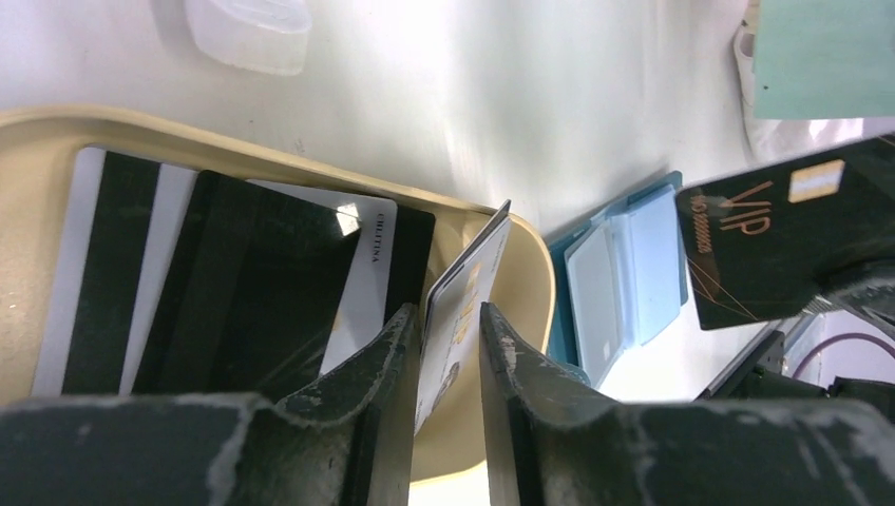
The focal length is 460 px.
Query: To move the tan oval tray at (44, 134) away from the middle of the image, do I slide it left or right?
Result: left
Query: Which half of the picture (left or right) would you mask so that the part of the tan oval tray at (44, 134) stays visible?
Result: right
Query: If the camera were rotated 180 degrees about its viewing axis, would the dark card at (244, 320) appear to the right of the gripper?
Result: yes
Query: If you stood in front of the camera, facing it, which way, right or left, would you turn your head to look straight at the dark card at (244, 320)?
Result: right
